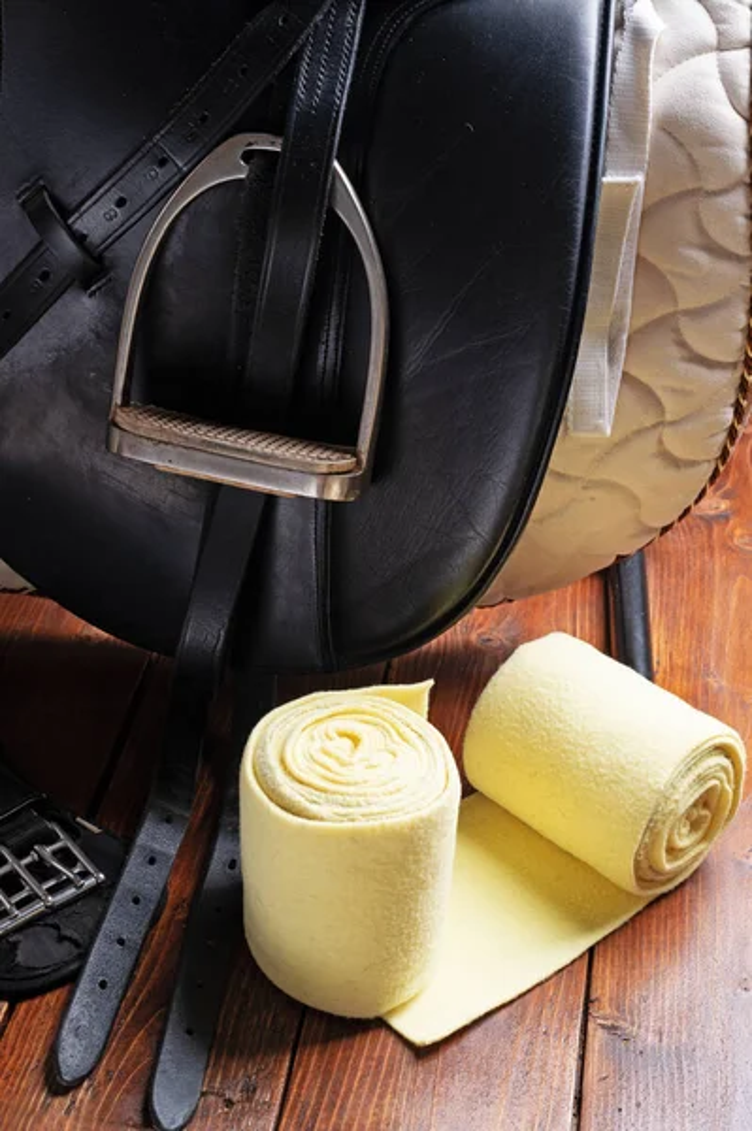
Say whether the fleece bandage roll at [347, 845] sits closer to the lens than point [675, 502] does. Reply YES or NO.
YES.
What's the depth of the saddle billet strap at [166, 788] in this frame (m)? Number only.
1.22
What depth does the camera see point [304, 76] at (m)? Number only.
1.12
Guess how far point [114, 560] is from the lens. Use m. Number only.
1.23
Length of the straight line joining the saddle billet strap at [166, 788] and the fleece bandage roll at [347, 845] (m)? Number only.
0.17
Need depth of point [323, 566] from the camera. Use m. Number only.
1.19
